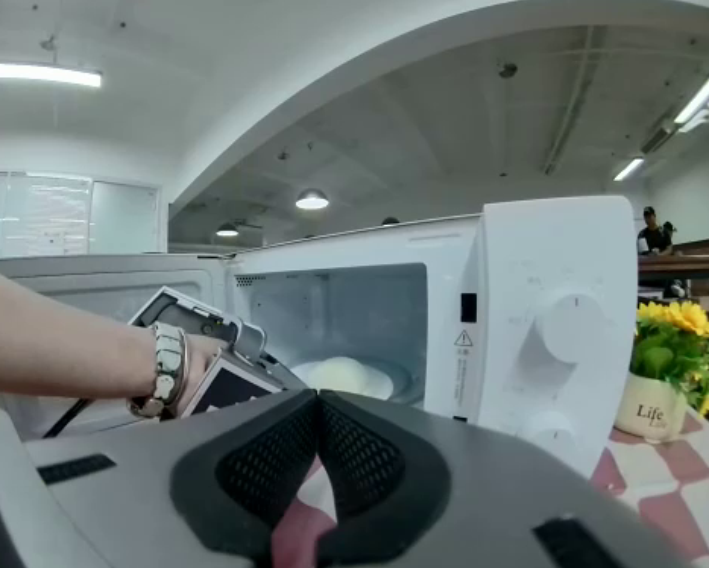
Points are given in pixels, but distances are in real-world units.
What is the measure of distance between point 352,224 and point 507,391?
5.448 m

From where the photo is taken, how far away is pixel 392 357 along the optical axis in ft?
1.561

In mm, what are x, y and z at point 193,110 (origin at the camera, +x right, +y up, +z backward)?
(-1804, 2060, -1895)

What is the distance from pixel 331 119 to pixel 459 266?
3.304m

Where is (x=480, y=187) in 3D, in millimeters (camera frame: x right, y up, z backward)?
(2567, 1913, -4234)

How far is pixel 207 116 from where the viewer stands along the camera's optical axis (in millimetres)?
1869

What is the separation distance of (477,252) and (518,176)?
17.380 ft

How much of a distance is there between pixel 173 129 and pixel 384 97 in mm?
2736

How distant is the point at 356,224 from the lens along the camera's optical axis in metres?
5.348

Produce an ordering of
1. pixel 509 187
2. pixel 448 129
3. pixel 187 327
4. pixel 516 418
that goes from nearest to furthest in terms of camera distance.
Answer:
pixel 516 418
pixel 187 327
pixel 448 129
pixel 509 187

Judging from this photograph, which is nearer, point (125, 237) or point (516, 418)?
point (516, 418)

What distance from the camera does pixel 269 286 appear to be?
391mm

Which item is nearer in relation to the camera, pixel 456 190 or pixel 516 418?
pixel 516 418

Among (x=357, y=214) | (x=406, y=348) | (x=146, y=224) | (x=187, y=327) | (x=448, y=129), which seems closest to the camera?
(x=187, y=327)

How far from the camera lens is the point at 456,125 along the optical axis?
2844 millimetres

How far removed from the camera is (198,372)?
0.124 m

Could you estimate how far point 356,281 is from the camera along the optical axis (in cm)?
51.0

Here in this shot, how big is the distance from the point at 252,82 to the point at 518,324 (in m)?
2.323

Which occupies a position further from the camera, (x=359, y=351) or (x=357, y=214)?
(x=357, y=214)

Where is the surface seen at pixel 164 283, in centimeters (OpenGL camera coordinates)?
(-24.6, 0.1, -24.1)

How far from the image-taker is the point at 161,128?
2006 mm

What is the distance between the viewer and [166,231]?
8.655 feet

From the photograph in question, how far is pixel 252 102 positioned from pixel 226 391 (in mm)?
2132
